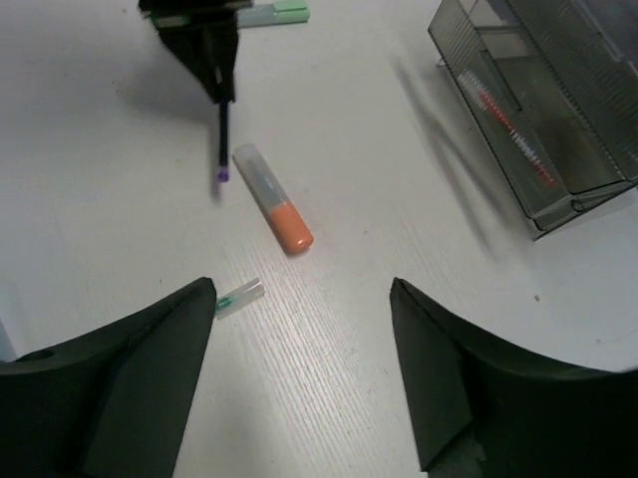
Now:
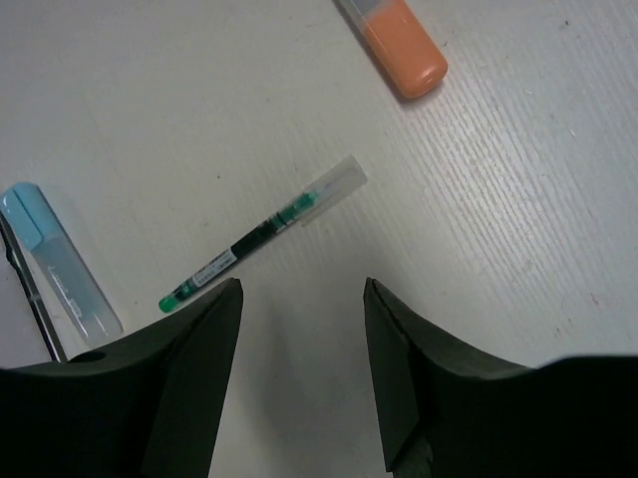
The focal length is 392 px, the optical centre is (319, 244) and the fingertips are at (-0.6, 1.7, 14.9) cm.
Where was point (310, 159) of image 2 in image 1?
[231, 277]
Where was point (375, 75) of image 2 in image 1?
[272, 237]
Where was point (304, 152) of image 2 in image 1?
[228, 272]
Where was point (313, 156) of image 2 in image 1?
[233, 275]
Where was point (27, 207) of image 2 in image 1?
out of view
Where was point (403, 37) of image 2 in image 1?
[292, 221]
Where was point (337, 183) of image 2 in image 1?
[247, 293]
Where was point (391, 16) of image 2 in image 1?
[286, 210]
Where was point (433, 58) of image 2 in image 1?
[305, 234]
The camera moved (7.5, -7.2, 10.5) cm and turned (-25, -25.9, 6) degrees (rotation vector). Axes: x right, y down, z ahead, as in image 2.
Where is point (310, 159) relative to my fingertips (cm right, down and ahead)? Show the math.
Match in image 1: (231, 277)
Lens distortion: small
Corrected for the turn = (231, 277) rotated by (25, 25.9, -6) degrees = (409, 97)
Parallax in x = 409 - 310 = 99 px
Pixels from centre = 409 - 319 = 90 px
Depth = (focal length * move right - pixels from centre * move ahead) / parallax = (392 * 7.5 - 90 * 10.5) / 99 = (2940 - 945) / 99 = 1995 / 99 = 20.2 cm
Right of the camera = (x - centre x) * depth / focal length = (310 - 319) * 20.2 / 392 = -0.5 cm
Down from the camera = (y - centre y) * depth / focal length = (159 - 244) * 20.2 / 392 = -4.4 cm
From the fingertips = (right, down, depth) - fingertips = (-0.5, -4.4, 20.2) - (-0.6, 1.7, 14.9) = (0.1, -6.1, 5.3) cm
Between the fingers? no
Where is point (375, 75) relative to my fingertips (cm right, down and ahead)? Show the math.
Match in image 1: (272, 237)
Lens distortion: small
Corrected for the turn = (272, 237) rotated by (25, 25.9, -6) degrees = (451, 40)
Parallax in x = 451 - 375 = 76 px
Pixels from centre = 451 - 319 = 132 px
Depth = (focal length * move right - pixels from centre * move ahead) / parallax = (392 * 7.5 - 132 * 10.5) / 76 = (2940 - 1386) / 76 = 1554 / 76 = 20.4 cm
Right of the camera = (x - centre x) * depth / focal length = (375 - 319) * 20.4 / 392 = 2.9 cm
Down from the camera = (y - centre y) * depth / focal length = (75 - 244) * 20.4 / 392 = -8.8 cm
From the fingertips = (right, down, depth) - fingertips = (2.9, -8.8, 20.4) - (-0.6, 1.7, 14.9) = (3.5, -10.5, 5.5) cm
Between the fingers? no
